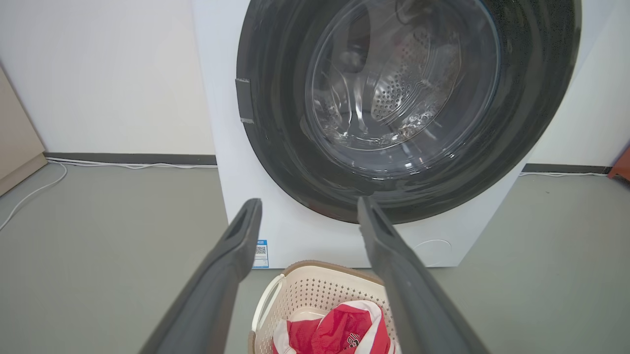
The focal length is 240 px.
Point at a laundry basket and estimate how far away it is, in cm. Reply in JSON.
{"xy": [316, 284], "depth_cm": 51.7}
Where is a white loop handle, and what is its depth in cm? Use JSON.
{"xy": [274, 284], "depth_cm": 44.8}
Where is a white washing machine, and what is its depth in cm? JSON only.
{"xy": [384, 99], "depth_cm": 44.1}
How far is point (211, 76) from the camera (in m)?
0.36
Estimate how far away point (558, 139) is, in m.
0.93
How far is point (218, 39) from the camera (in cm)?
33.4
